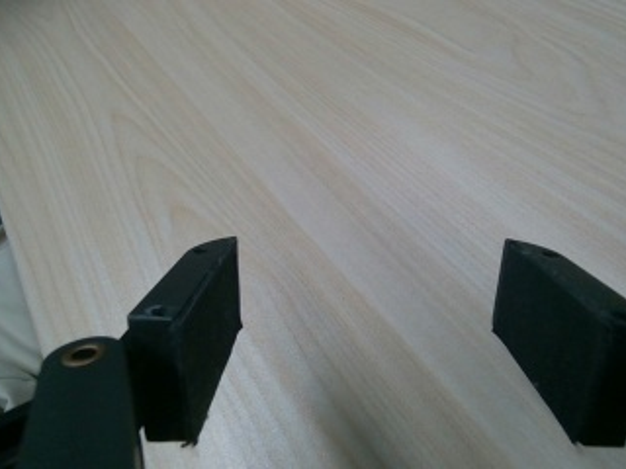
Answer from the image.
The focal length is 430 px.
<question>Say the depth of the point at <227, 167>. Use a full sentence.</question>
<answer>In this image, the depth of the point at <227, 167> is roughly 19 centimetres.</answer>
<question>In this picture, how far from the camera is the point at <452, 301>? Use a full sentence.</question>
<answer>The point at <452, 301> is at a depth of 14 centimetres.</answer>
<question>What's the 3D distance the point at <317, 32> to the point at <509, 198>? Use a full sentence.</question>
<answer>The 3D distance between the point at <317, 32> and the point at <509, 198> comes to 15 centimetres.</answer>
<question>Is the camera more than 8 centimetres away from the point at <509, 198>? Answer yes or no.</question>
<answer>yes</answer>
